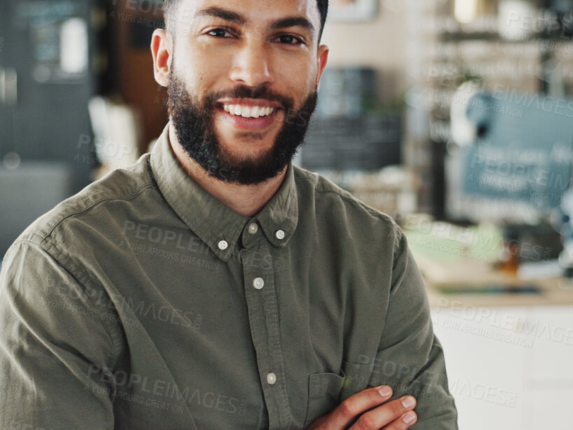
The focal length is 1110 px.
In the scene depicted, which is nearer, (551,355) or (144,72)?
(551,355)

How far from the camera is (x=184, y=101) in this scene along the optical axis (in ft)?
4.63

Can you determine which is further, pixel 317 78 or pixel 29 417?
pixel 317 78

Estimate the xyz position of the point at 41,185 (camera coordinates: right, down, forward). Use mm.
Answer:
(-1100, -135, 4903)

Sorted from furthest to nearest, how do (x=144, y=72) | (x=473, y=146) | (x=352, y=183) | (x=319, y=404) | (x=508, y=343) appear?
1. (x=144, y=72)
2. (x=352, y=183)
3. (x=473, y=146)
4. (x=508, y=343)
5. (x=319, y=404)

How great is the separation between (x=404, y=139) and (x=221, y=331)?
15.5 feet

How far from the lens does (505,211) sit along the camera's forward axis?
4.08m

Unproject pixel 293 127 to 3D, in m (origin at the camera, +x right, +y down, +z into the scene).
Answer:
(0.01, -0.11, 1.42)

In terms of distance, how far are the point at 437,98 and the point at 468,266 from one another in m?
2.79

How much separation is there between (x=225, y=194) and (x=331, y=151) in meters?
3.94

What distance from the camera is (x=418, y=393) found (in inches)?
58.8

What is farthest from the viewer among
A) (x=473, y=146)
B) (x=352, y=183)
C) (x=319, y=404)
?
(x=352, y=183)

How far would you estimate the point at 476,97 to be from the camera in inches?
145

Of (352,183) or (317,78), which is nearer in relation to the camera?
(317,78)

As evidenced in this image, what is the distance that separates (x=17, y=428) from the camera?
1229 mm

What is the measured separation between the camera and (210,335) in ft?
4.56

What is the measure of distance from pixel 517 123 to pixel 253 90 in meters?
2.31

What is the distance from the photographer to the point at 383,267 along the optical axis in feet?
4.96

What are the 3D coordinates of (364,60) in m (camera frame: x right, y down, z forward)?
(0.45, -0.89, 6.51)

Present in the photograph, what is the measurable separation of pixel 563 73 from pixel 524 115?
2.85 metres

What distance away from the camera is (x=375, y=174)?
5403 millimetres

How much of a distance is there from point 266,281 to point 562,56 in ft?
16.7

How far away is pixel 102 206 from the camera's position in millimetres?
1405
